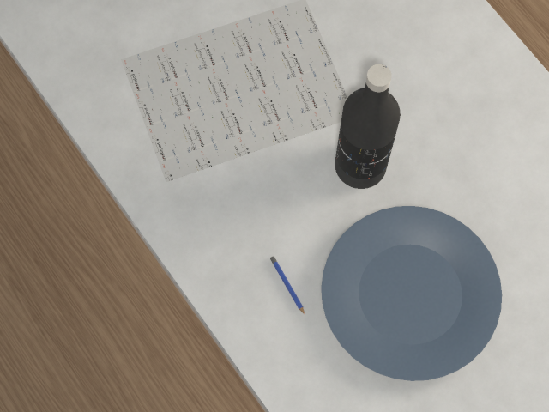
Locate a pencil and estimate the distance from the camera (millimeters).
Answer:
[287,284], 1674 millimeters

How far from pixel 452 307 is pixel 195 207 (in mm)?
392

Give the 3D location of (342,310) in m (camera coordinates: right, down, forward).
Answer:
(0.095, 0.145, 1.657)

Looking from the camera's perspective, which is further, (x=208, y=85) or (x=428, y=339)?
(x=208, y=85)

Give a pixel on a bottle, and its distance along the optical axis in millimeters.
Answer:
(367, 131), 1543 millimeters

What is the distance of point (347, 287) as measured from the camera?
167.1 centimetres

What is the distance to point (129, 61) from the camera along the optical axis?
70.59 inches

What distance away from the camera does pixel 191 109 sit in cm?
176.8

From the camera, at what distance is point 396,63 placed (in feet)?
5.890

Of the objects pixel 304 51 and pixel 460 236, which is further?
pixel 304 51

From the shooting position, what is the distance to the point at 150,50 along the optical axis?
179.9 cm

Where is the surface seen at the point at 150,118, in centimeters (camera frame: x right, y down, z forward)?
(-18.3, -12.9, 176.2)

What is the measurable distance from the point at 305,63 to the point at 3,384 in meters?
0.983

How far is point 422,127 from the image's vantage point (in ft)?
5.779

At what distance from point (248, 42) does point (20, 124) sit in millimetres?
885

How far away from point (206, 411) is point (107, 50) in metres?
0.840

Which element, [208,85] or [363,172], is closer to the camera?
[363,172]

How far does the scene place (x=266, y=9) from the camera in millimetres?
1824

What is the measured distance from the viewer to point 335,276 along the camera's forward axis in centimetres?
167.1
